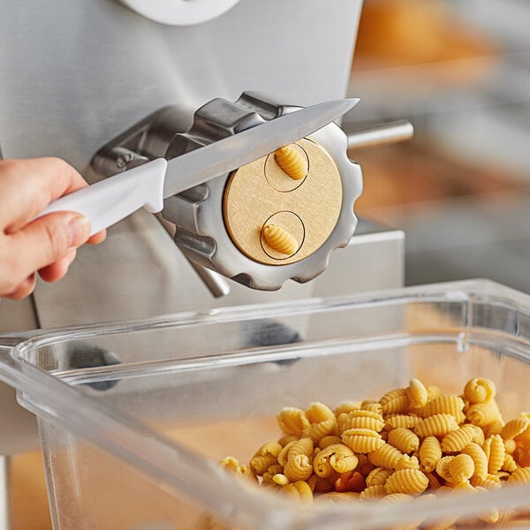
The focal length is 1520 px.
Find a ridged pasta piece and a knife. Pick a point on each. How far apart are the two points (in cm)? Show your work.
Ridged pasta piece: at (407, 481), depth ≈ 66.9 cm
Knife: at (192, 167), depth ≈ 68.1 cm
Offset across the image ≈ 16.8 cm
Depth offset = 68.1 − 66.9 = 1.2 cm
Total distance = √(offset across the image² + depth offset²) = √(16.8² + 1.2²) = 16.8 cm
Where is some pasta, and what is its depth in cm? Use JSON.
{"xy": [280, 239], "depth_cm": 70.7}
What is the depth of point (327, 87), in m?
0.834
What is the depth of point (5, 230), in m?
0.636
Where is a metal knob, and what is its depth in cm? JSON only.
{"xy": [264, 200], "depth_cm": 70.8}
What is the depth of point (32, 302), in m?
0.801
